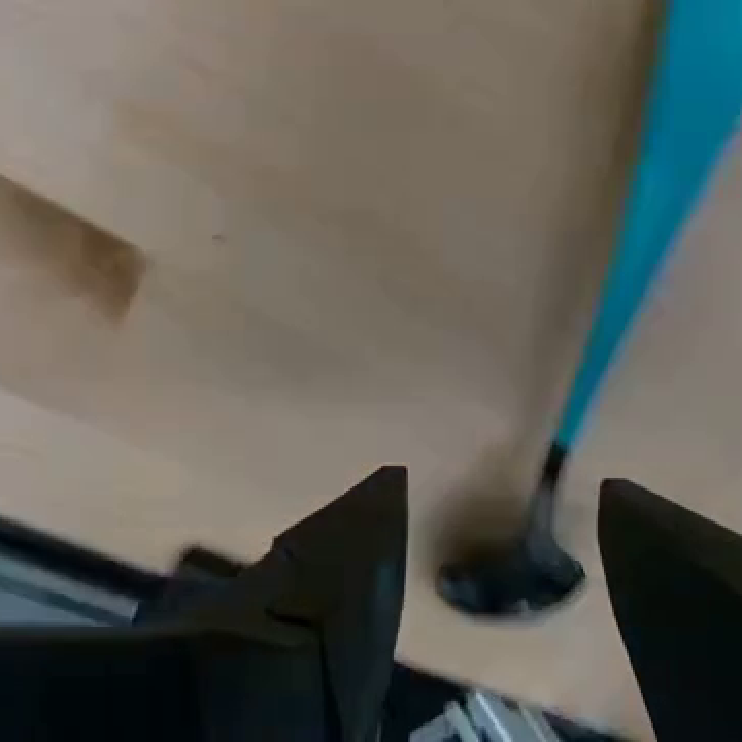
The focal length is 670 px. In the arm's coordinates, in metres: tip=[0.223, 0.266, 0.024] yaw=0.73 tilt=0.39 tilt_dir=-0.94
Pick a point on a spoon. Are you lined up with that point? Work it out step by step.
Spoon: pixel (604, 336)
Where the gripper would land: (509, 387)
Error right in the image ≈ 0.016 m
Error up in the image ≈ 0.013 m
Image right, in the arm's axes = (cos(yaw), sin(yaw)) = (cos(0.73), sin(0.73)) = (0.745, 0.667)
Image up, in the arm's axes = (-sin(yaw), cos(yaw)) = (-0.667, 0.745)
Move = error right × image right + error up × image up = 0.016 × (0.745, 0.667) + 0.013 × (-0.667, 0.745) = (0.003, 0.020) m
Target = tip + move = (0.223, 0.266) + (0.003, 0.020) = (0.226, 0.286) m
Length of the move = √(0.003² + 0.020²) = 0.02022 m
Lined up (within 0.02 m)? 0.02022 ≥ 0.02, so no
